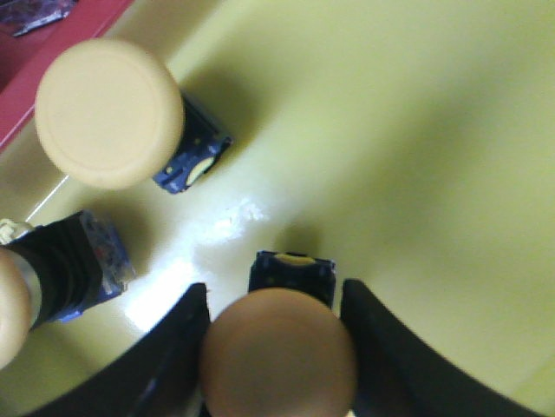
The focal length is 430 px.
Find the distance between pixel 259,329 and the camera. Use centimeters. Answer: 9.6 cm from the camera.
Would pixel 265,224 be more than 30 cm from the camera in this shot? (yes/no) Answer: No
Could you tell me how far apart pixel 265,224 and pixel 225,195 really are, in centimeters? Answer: I'd say 2.2 cm.
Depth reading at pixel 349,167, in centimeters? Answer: It's roughly 18.2 cm from the lens.
